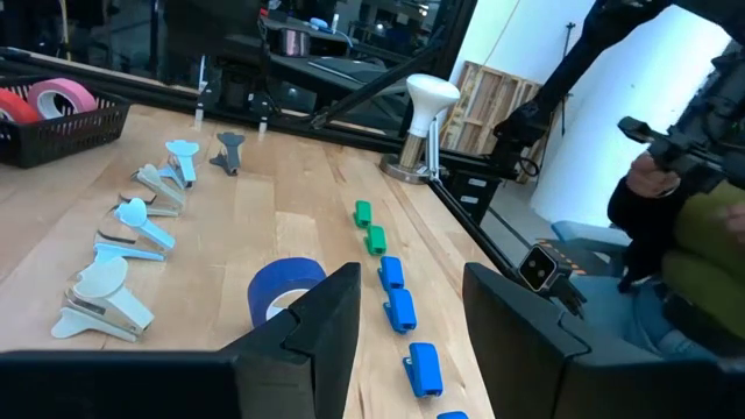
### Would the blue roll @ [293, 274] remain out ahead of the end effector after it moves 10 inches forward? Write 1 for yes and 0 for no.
0

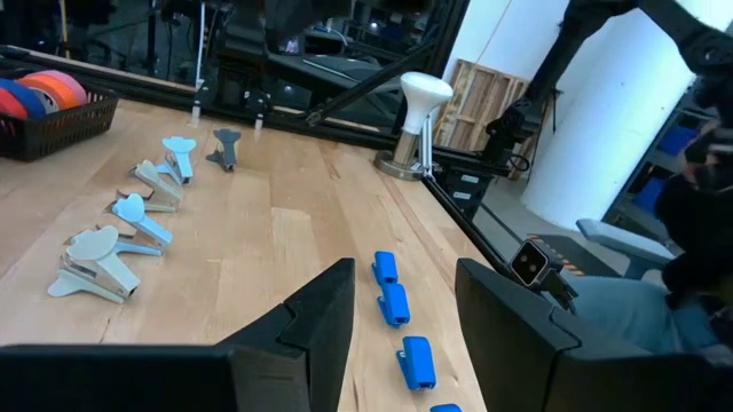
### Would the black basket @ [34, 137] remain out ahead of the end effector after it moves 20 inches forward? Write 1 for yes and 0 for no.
0

